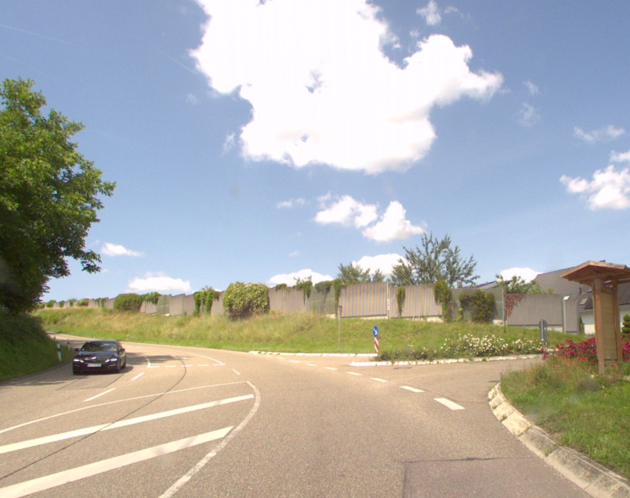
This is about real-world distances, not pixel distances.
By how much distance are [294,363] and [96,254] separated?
1346 centimetres

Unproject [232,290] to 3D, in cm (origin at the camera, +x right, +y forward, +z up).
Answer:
(-938, 5621, -507)

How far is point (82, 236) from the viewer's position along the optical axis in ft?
88.8

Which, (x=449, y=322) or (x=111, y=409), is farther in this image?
(x=449, y=322)

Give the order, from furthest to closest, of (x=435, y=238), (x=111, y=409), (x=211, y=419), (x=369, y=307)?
(x=435, y=238)
(x=369, y=307)
(x=111, y=409)
(x=211, y=419)

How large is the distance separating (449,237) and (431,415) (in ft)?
125

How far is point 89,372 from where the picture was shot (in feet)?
70.4

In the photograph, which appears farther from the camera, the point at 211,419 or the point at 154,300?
the point at 154,300

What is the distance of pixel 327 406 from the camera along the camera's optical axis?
937cm

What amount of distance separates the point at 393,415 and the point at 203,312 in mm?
61704

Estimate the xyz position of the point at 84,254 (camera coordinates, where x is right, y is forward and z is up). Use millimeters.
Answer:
(-12943, 28586, -512)

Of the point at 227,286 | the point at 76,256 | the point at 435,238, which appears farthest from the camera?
the point at 227,286

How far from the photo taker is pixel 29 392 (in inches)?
572

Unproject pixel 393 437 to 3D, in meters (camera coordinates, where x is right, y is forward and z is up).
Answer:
(1.13, 6.25, -2.66)

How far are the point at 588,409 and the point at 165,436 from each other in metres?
6.43

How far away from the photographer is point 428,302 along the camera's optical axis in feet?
124

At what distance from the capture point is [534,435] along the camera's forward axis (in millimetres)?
5345

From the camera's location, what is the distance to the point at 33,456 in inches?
248

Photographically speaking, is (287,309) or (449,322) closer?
(449,322)

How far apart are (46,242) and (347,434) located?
26860 mm

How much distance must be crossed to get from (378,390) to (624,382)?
224 inches

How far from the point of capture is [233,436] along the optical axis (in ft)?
22.4

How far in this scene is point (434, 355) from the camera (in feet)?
69.9
